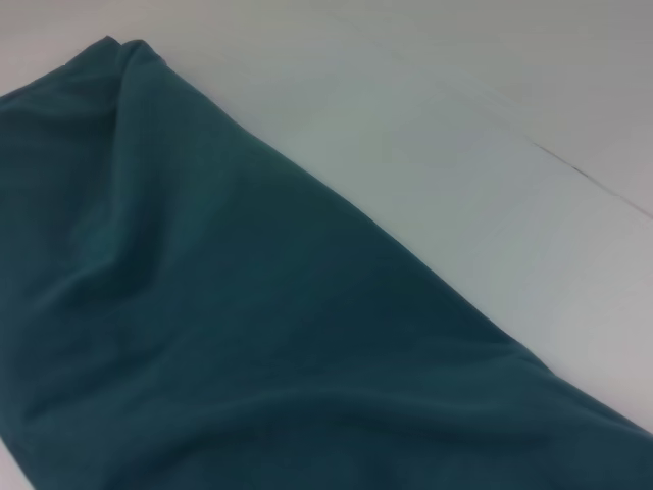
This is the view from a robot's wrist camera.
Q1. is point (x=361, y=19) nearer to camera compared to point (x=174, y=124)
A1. No

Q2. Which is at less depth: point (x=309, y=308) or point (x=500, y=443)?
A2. That would be point (x=500, y=443).

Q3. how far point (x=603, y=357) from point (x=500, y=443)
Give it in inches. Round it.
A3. It's about 3 in.

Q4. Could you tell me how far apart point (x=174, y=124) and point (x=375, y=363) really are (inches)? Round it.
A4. Roughly 9 in in a straight line.

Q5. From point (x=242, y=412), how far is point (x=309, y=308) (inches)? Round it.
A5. Roughly 3 in in a straight line.

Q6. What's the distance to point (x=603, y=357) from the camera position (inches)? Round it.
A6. It's 13 in away.

